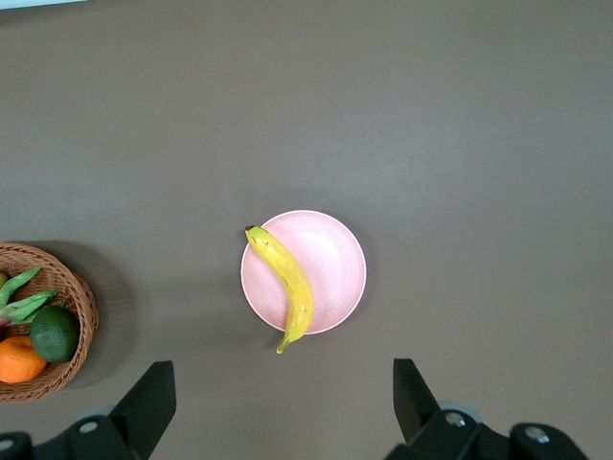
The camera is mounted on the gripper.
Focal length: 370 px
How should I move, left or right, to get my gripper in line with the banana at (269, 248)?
Left

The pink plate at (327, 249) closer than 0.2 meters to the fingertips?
No

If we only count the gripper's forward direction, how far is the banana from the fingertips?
0.391 meters

